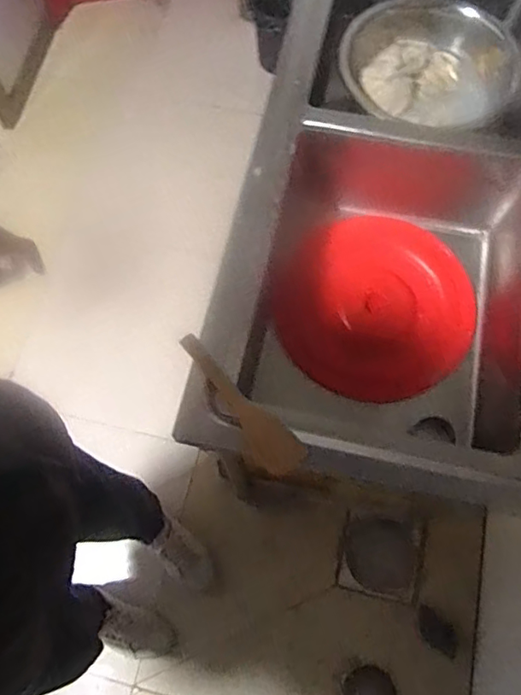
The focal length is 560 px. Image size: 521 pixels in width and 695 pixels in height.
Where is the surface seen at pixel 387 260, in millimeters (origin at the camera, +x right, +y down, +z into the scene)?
(250, -171, 1093)

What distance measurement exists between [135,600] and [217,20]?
2.000m

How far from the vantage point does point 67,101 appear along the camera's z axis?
80.37 inches

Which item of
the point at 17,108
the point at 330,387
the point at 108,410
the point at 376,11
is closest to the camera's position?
the point at 330,387

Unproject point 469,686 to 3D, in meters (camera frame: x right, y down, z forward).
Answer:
(0.488, 0.791, 1.297)

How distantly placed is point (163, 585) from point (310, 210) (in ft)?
3.204

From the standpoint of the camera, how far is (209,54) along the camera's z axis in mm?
2071

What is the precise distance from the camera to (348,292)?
1084mm

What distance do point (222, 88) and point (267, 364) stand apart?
141.2 cm

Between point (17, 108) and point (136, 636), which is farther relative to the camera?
point (17, 108)

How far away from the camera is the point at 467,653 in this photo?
1324mm

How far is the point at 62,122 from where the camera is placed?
201.4cm

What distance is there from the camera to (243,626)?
1364 millimetres

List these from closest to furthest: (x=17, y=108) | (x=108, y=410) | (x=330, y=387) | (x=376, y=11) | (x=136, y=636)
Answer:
(x=330, y=387), (x=376, y=11), (x=136, y=636), (x=108, y=410), (x=17, y=108)

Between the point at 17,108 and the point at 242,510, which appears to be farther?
the point at 17,108

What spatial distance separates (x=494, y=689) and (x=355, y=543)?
473 mm

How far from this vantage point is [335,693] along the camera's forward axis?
1.314m

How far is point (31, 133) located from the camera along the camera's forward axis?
1996mm

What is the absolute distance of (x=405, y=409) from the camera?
39.43 inches

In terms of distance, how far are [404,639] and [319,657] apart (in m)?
0.213

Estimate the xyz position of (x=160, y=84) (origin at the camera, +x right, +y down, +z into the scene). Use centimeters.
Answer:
(-36.7, -97.3, 205.1)

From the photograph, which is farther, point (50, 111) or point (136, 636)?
point (50, 111)

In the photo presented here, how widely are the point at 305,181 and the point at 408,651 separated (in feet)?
3.688
